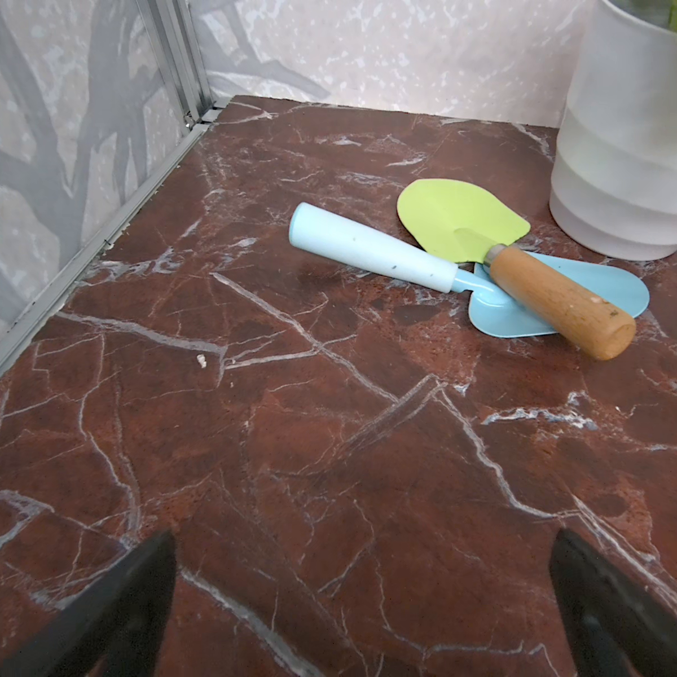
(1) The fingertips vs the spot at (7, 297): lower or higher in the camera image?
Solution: lower
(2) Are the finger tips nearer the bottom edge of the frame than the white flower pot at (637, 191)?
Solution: yes
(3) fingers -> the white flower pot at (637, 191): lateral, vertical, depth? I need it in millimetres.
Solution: 154 right, 61 up and 157 forward
